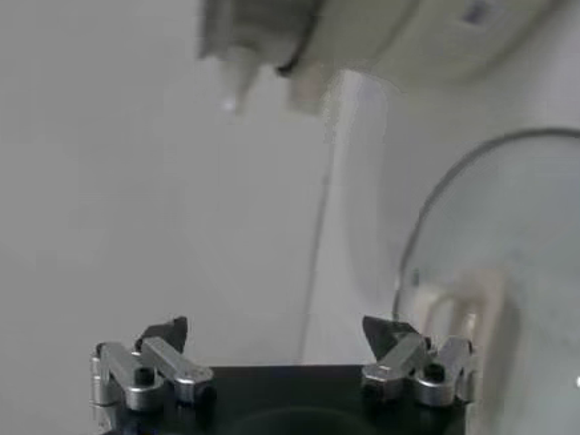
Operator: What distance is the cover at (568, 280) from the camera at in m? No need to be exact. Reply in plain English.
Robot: Looks like 0.26 meters.
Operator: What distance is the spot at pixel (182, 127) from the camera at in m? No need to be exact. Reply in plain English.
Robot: Looks like 0.64 meters.
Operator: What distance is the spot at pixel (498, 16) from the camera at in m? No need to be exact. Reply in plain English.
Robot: Looks like 0.28 meters.
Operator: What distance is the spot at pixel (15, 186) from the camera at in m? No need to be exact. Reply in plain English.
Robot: Looks like 0.60 meters.
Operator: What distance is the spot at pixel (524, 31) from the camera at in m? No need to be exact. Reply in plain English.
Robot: Looks like 0.29 meters.
